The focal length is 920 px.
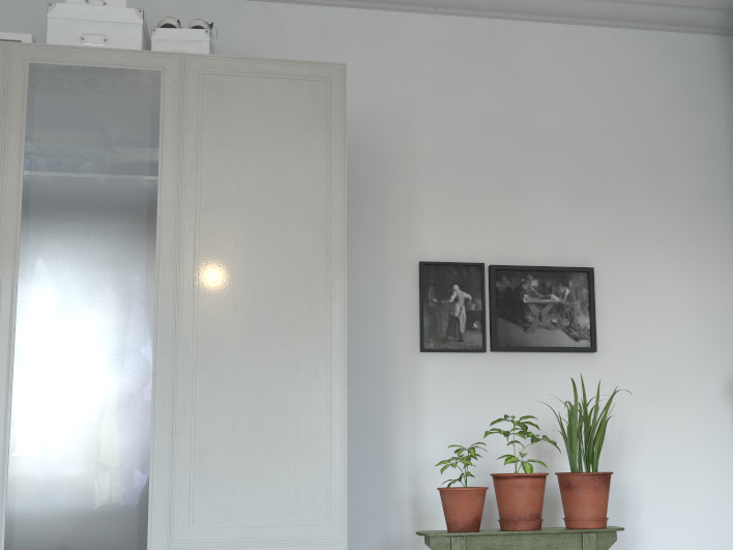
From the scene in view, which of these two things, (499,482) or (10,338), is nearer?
(10,338)

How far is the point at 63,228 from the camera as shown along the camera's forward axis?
564 centimetres

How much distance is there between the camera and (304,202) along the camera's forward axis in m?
2.71

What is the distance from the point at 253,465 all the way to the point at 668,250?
77.2 inches

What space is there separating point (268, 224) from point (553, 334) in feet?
4.33

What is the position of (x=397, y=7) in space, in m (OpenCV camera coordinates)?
(0.12, -1.04, 3.66)

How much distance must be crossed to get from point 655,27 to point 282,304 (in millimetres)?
2142

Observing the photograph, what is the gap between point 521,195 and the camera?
141 inches

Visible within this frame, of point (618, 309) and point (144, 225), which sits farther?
point (144, 225)

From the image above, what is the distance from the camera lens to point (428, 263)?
3.46 metres

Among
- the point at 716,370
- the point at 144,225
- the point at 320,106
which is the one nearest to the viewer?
the point at 320,106

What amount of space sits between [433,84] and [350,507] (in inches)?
65.0

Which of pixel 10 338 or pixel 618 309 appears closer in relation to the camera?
pixel 10 338

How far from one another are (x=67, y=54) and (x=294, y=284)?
3.00 ft

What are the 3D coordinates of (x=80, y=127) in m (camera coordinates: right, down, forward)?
(-1.69, -0.87, 5.63)

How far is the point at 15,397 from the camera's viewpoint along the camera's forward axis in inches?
206

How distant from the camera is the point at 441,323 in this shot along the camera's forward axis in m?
3.43

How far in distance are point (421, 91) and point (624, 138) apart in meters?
0.84

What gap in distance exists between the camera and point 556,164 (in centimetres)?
363

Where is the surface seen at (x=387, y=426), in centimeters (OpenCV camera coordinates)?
(8, 55, 334)

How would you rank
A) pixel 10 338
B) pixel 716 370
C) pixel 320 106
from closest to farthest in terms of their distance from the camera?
pixel 10 338 → pixel 320 106 → pixel 716 370

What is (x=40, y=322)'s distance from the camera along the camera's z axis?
16.8 feet

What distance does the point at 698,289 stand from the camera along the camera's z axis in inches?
141
